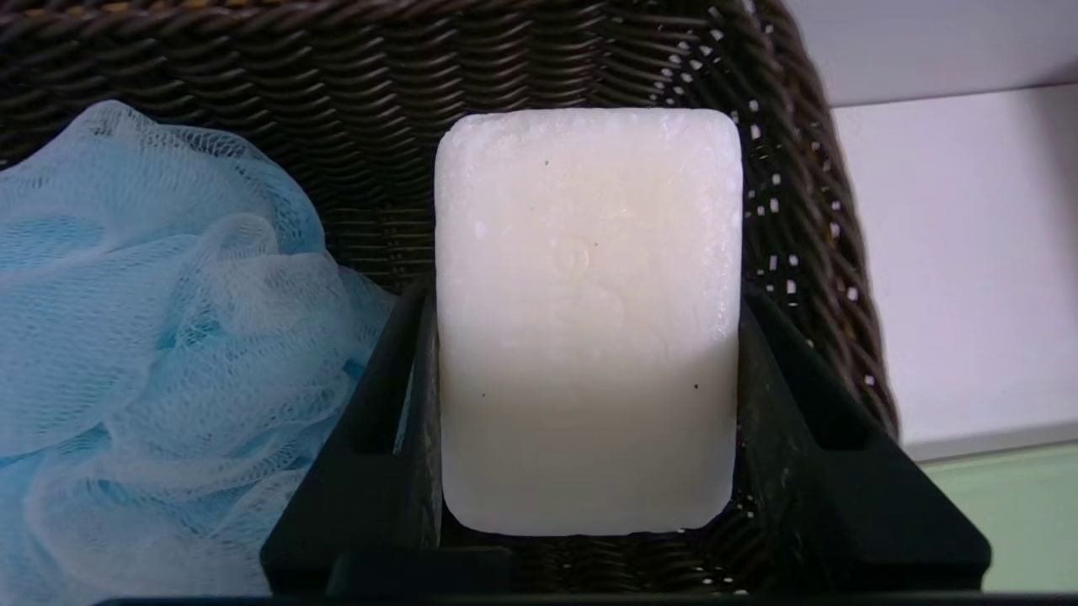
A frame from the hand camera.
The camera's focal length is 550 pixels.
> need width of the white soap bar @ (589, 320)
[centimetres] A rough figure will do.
6 cm
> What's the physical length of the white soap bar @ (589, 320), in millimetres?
89 mm
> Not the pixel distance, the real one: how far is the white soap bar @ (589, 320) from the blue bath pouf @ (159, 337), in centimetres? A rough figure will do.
10 cm
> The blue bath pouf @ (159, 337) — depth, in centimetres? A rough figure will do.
12 cm
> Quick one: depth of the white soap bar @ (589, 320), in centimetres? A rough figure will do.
11 cm
